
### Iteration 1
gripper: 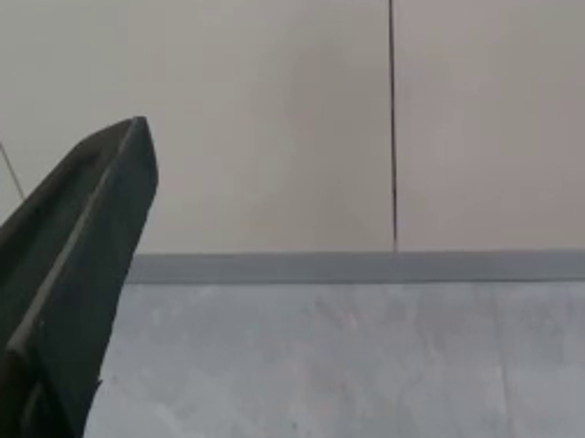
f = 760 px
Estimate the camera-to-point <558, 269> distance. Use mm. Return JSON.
{"answer_mm": 973}

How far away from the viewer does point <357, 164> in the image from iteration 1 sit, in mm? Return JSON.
{"answer_mm": 817}


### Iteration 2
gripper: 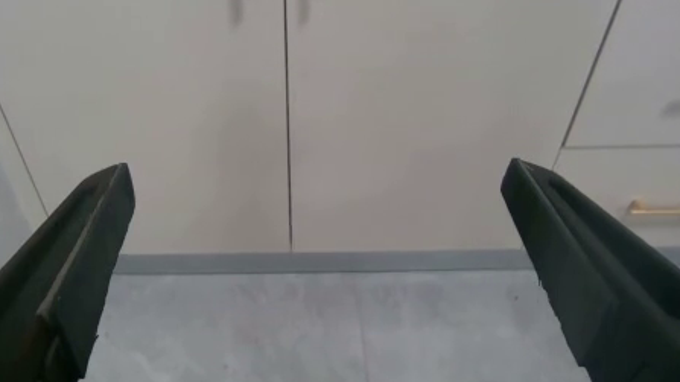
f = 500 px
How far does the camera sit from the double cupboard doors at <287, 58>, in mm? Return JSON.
{"answer_mm": 665}


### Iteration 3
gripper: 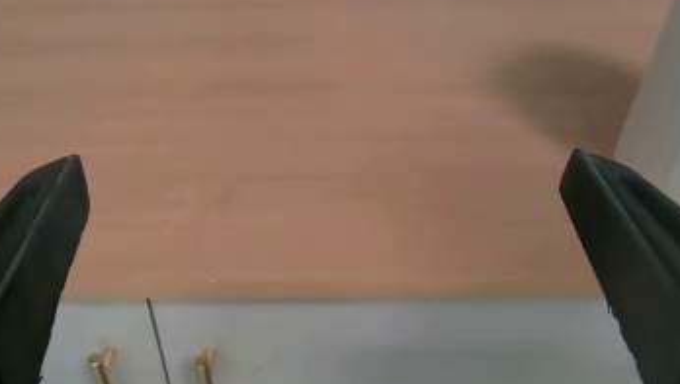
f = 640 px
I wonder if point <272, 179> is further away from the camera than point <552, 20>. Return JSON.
{"answer": false}

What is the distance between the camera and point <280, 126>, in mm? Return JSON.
{"answer_mm": 580}

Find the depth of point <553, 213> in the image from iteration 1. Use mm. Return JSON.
{"answer_mm": 843}


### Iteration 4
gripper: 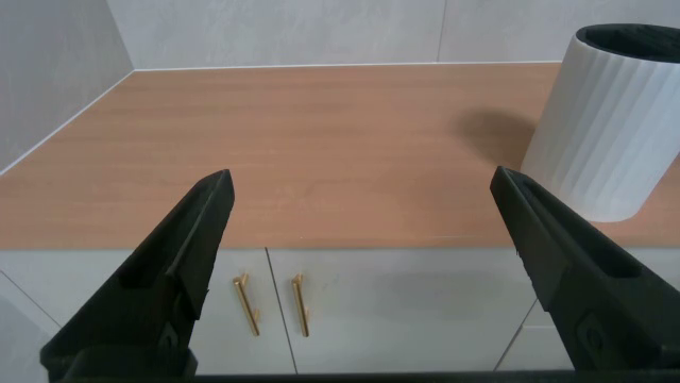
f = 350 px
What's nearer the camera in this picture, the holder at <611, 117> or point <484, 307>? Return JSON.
{"answer": "holder at <611, 117>"}

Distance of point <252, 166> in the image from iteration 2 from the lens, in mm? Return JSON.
{"answer_mm": 773}

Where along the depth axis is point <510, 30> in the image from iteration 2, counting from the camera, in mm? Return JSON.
{"answer_mm": 672}

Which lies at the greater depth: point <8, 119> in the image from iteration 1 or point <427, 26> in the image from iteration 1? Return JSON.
{"answer": "point <8, 119> in the image from iteration 1"}

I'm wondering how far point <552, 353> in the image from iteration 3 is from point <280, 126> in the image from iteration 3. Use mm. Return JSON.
{"answer_mm": 297}

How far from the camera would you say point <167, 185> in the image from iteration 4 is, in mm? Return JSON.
{"answer_mm": 516}

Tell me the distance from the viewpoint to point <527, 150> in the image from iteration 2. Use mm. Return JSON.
{"answer_mm": 801}

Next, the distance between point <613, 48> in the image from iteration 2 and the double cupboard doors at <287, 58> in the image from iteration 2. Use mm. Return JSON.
{"answer_mm": 439}

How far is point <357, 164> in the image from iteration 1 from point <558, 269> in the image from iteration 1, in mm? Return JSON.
{"answer_mm": 343}

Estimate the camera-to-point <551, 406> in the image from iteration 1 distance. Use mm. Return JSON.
{"answer_mm": 854}

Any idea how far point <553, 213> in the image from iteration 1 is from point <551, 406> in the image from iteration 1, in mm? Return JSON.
{"answer_mm": 222}

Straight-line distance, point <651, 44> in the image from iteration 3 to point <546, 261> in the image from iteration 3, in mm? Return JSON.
{"answer_mm": 409}

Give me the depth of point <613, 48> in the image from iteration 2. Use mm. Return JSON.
{"answer_mm": 708}

